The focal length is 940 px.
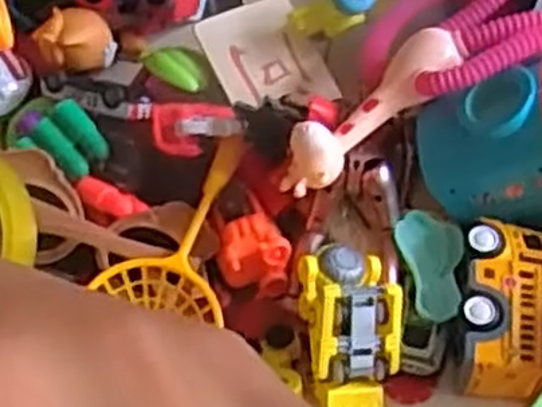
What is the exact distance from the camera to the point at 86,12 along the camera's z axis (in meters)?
0.596

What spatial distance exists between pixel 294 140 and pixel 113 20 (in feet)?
0.644

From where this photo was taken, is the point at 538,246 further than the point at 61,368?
Yes

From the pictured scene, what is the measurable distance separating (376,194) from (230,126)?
0.090 metres

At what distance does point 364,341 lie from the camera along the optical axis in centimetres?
46.9

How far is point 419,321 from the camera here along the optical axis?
0.491m

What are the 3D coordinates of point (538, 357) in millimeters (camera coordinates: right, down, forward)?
(132, 76, 456)

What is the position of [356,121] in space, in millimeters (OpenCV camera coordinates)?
(45, -43, 496)

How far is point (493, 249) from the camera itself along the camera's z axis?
490 millimetres

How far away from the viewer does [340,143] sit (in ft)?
1.620

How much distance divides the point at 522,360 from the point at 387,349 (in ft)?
0.221

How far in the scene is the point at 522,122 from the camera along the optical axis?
1.530ft

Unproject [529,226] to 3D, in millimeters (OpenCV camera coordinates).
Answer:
(141, 12, 503)

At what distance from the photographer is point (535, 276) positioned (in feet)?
1.578

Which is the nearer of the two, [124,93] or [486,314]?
[486,314]

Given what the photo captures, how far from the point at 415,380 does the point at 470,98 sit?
15.2 cm

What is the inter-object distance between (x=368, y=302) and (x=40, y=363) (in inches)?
13.78

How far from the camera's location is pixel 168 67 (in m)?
0.575

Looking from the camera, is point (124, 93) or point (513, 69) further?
point (124, 93)

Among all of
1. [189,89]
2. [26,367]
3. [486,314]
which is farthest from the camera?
[189,89]

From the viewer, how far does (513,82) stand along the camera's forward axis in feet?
1.580

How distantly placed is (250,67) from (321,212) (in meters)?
0.109

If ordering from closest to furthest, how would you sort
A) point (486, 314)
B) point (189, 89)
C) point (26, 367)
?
point (26, 367), point (486, 314), point (189, 89)
